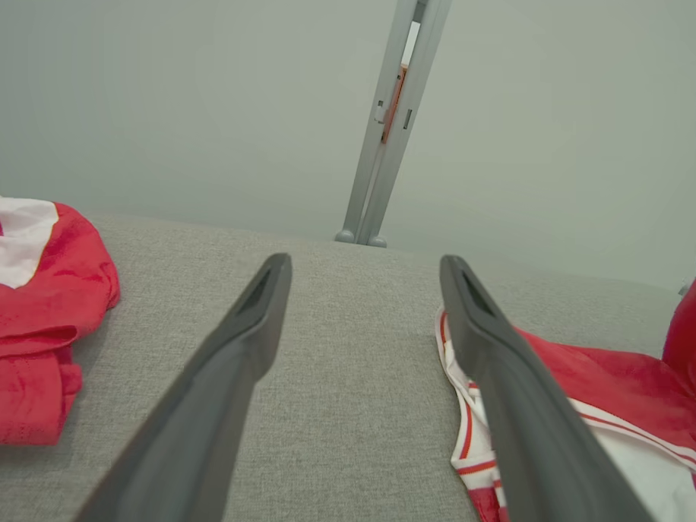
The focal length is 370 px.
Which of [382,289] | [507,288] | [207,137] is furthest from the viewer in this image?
[207,137]

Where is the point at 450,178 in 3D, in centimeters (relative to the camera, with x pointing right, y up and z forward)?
(20.6, 16.8, 73.6)

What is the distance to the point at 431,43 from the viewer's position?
602 millimetres

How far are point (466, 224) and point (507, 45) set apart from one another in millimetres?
347

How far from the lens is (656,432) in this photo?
0.854ft

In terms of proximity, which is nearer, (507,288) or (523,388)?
(523,388)

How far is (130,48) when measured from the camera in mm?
551

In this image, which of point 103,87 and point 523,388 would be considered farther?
point 103,87

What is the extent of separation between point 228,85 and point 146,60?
12.7 centimetres

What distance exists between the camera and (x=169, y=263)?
0.332 metres

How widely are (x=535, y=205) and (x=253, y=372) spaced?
85.0cm

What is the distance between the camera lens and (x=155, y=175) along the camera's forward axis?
659 millimetres

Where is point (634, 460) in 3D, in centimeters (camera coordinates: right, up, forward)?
(18.5, -12.9, 23.4)

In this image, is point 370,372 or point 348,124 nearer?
point 370,372

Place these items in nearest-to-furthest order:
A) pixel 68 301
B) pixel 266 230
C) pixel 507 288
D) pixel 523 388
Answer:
1. pixel 523 388
2. pixel 68 301
3. pixel 507 288
4. pixel 266 230

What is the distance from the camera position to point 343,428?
230mm

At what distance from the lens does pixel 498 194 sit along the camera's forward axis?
770 millimetres

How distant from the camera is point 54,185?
25.21 inches

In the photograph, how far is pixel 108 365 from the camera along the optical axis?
0.757ft

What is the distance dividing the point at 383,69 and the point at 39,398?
2.062 ft

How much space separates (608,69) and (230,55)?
0.683 m

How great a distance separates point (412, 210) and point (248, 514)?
650 mm

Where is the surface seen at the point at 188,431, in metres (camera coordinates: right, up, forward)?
(-0.026, -0.028, 0.062)
